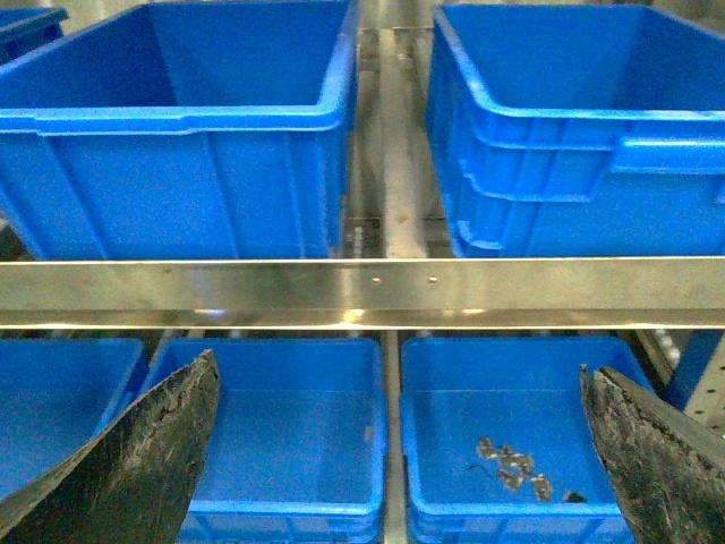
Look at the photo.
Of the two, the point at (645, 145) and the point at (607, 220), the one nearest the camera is the point at (645, 145).
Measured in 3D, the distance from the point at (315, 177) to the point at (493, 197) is sixteen centimetres.
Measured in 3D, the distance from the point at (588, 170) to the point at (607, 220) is six centimetres.
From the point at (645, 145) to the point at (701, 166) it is five centimetres.
